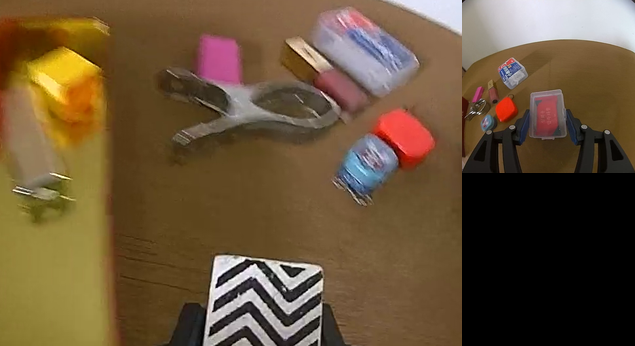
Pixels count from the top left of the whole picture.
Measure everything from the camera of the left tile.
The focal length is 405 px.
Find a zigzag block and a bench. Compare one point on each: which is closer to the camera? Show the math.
Zigzag block: pixel (264, 312), depth ≈ 10.3 cm
Bench: pixel (394, 226), depth ≈ 27.6 cm
Comparison: 10.3 < 27.6
Closer: zigzag block
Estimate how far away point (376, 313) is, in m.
0.24
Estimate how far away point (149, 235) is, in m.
0.22
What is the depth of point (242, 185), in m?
0.26
